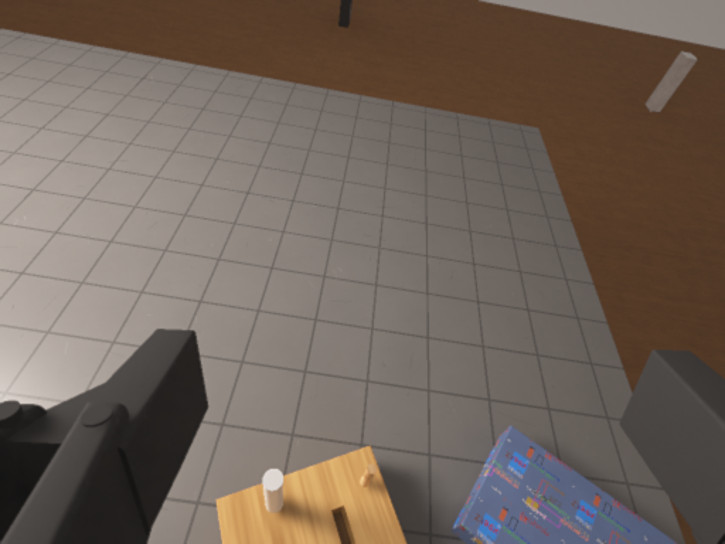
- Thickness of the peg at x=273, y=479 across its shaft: 1.2 cm
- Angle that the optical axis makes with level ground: 49 degrees
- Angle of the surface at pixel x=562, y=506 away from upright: 90 degrees
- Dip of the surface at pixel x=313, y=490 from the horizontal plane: 0 degrees
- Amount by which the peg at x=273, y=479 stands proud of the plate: 5.9 cm
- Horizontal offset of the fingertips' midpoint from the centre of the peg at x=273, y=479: 4.6 cm
